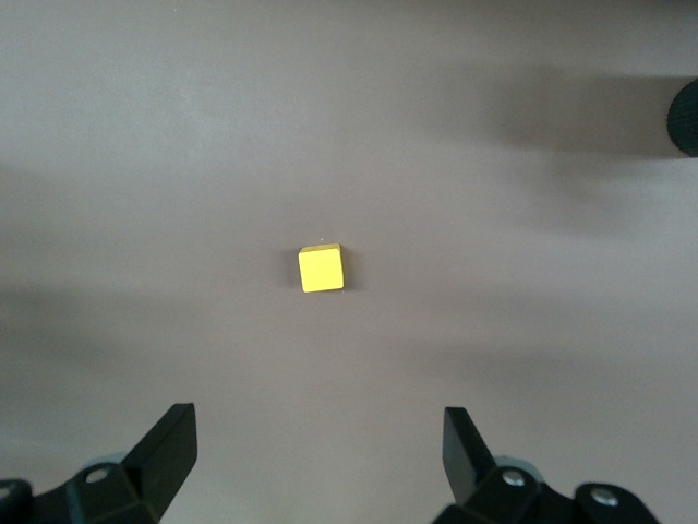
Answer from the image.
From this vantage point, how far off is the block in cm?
About 51.2 centimeters.
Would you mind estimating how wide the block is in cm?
About 5.4 centimeters.
